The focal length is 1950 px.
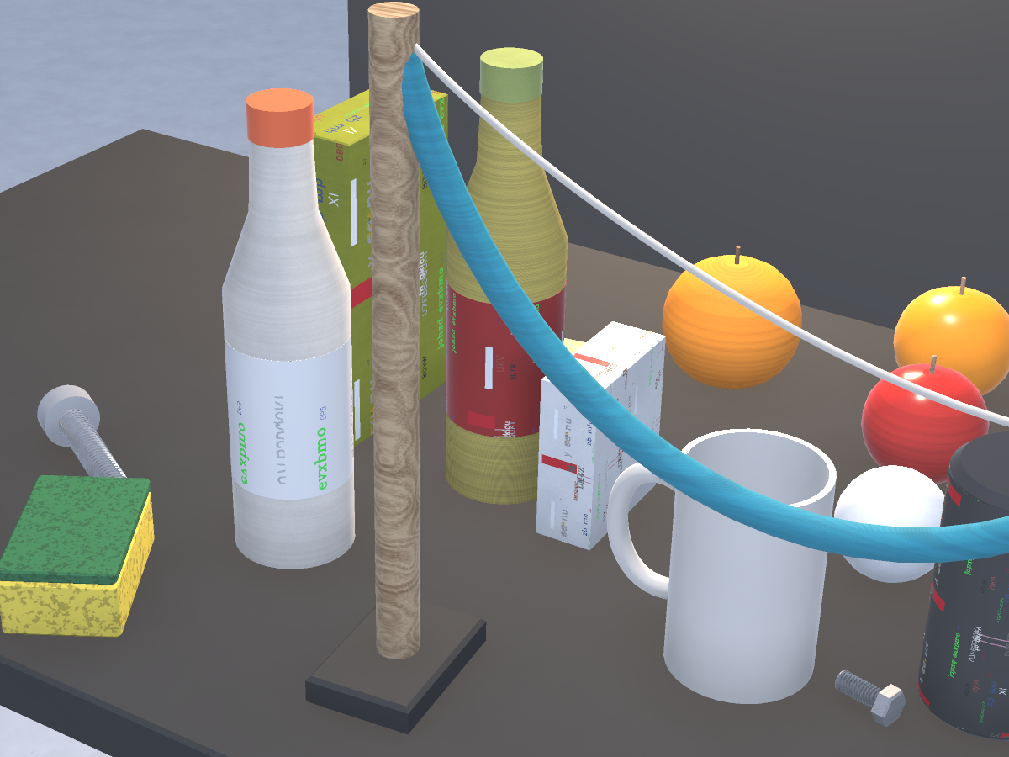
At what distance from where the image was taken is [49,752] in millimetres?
2228

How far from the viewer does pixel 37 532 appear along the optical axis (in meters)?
0.911

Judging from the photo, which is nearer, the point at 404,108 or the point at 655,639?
the point at 404,108

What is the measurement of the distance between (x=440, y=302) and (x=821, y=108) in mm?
501

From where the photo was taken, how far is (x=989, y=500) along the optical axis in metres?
0.796

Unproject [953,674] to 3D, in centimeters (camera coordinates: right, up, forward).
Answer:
(19.4, -12.8, 83.9)

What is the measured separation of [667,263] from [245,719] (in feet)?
2.739

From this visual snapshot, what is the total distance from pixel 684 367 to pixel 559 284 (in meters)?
0.167

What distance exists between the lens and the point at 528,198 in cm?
94.2

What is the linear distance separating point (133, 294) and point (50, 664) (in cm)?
38.3

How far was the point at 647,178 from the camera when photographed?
158.6 centimetres

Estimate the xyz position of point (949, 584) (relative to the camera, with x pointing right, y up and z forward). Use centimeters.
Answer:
(18.9, -8.7, 82.7)

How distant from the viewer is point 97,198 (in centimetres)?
134.9

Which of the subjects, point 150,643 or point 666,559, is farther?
point 666,559

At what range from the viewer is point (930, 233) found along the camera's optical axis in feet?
4.829

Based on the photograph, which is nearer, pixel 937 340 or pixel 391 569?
pixel 391 569

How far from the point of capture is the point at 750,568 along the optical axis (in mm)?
832
